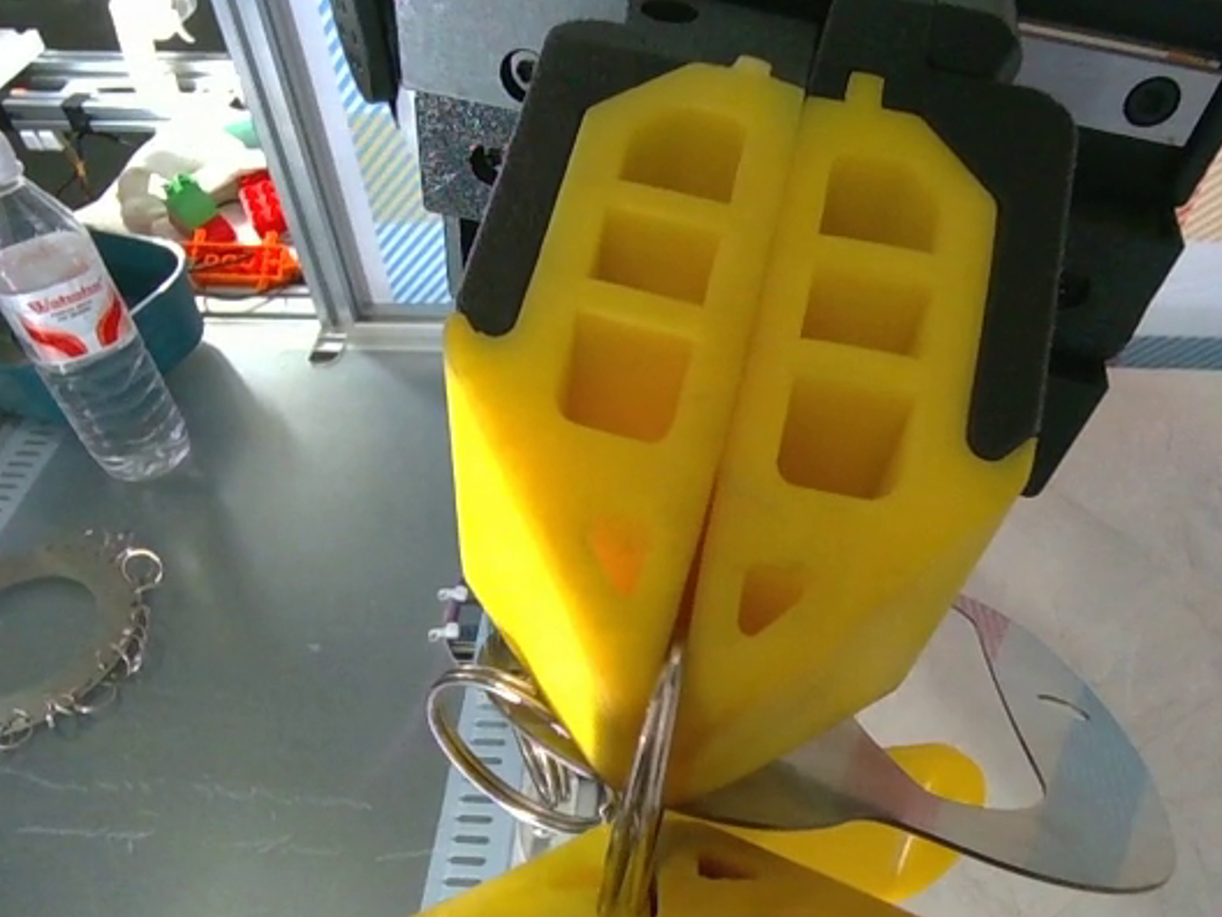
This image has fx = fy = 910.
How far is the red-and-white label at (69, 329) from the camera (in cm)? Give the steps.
Actual size ≈ 4.6 cm
Opposite edges: (57, 285), (78, 360)
Size in pixels = sqrt((78 - 57)^2 + (360 - 285)^2) = 78 px
Depth = focal length * actual size / size in pixels = 910 * 4.6 / 78 = 53.7 cm
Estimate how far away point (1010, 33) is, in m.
0.090
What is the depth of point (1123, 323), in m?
0.120
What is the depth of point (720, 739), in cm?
7.1
